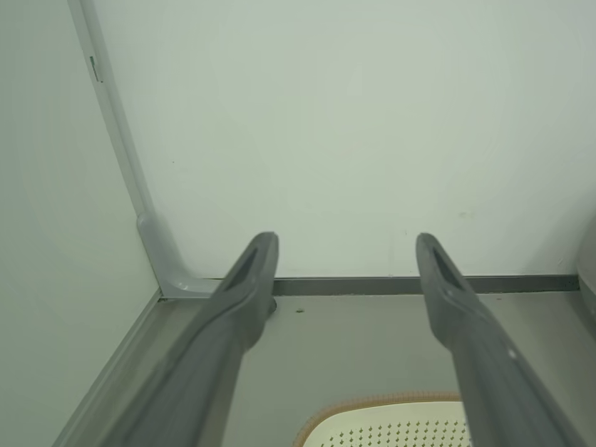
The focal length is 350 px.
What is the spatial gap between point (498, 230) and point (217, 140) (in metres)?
0.603

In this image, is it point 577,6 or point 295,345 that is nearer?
point 577,6

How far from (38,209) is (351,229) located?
521 mm

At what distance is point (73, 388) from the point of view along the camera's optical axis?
1.813 ft

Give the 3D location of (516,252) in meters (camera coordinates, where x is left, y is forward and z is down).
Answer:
(-0.491, 0.717, 0.066)

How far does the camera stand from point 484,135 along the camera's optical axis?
59.5cm

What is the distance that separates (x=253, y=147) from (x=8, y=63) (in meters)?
0.350

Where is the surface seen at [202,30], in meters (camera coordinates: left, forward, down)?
(0.149, 0.571, -0.307)

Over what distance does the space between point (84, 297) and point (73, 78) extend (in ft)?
1.106

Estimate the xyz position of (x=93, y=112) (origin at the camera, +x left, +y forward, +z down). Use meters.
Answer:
(0.329, 0.599, -0.179)

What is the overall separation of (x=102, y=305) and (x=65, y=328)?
8.0 cm

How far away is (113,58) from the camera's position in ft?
2.007

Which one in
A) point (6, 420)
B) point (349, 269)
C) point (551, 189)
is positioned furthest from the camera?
point (349, 269)

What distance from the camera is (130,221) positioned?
70.1 centimetres

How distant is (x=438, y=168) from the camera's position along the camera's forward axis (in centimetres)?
64.0

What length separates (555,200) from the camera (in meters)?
0.642

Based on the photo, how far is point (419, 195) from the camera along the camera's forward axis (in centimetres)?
67.6

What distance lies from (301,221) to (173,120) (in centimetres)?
30.6

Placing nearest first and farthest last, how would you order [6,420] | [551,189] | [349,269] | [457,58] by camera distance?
1. [6,420]
2. [457,58]
3. [551,189]
4. [349,269]

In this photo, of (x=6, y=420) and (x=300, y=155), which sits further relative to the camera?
(x=300, y=155)

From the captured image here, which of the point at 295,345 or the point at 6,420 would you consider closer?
the point at 6,420

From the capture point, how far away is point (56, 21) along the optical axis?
0.517 metres

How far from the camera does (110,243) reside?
2.119ft
